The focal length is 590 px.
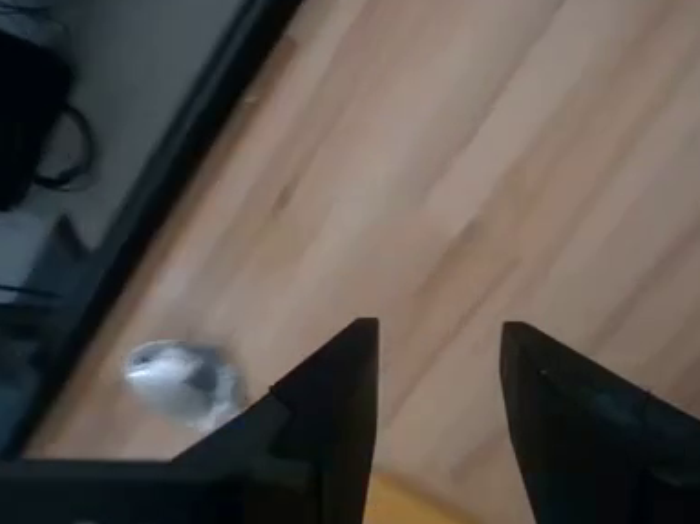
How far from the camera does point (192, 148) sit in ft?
1.079

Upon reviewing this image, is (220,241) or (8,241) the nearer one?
(220,241)

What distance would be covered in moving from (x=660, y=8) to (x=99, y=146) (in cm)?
196.0

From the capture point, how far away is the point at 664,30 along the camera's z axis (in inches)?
7.69

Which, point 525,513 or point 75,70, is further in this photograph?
point 75,70

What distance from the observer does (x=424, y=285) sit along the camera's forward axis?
0.237 meters

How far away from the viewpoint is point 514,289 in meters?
0.214

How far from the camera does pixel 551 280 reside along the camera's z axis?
207 millimetres

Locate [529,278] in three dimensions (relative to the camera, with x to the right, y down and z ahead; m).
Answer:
(0.066, 0.006, 0.212)

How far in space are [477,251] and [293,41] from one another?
0.155m

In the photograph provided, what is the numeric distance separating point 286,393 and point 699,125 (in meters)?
0.175

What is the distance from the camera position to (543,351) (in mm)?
89

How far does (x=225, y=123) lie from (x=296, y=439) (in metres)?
0.284

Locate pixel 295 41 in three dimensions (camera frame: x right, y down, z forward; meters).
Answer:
(-0.028, -0.113, 0.304)

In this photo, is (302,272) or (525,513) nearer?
(525,513)

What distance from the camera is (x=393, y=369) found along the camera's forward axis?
24.0 centimetres

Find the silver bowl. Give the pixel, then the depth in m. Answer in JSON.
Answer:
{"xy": [174, 380], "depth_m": 0.298}

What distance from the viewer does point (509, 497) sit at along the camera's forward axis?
0.204 meters
